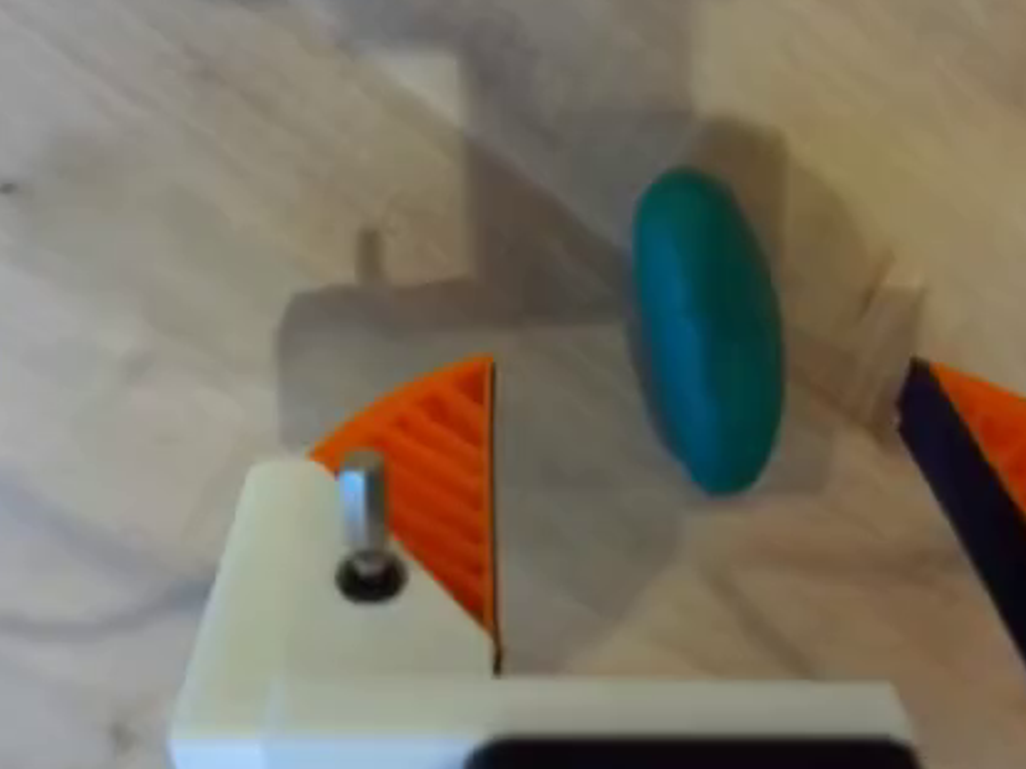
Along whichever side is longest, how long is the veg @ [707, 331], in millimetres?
87 millimetres
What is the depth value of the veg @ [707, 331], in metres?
0.225 metres
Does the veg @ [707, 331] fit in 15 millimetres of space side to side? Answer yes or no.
No
